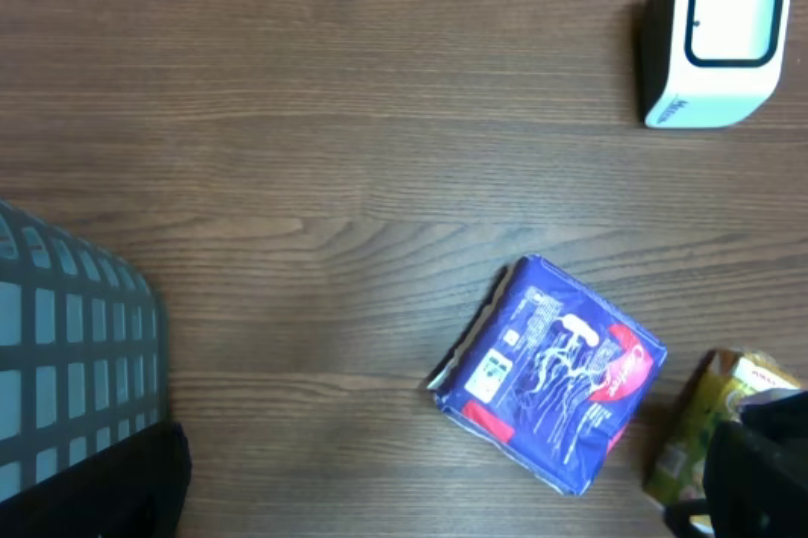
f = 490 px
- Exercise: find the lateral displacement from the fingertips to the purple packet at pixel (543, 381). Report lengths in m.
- right by 0.071 metres
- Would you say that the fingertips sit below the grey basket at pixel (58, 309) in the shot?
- yes
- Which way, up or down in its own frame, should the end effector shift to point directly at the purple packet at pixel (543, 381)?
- down
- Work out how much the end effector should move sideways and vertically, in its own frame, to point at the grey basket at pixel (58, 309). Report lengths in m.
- left by 0.180 metres, down by 0.044 metres
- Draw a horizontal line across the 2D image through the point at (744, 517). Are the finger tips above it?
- yes
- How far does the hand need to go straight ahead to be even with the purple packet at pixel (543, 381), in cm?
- roughly 20.0 centimetres
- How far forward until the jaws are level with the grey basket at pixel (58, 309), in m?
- roughly 0.129 metres
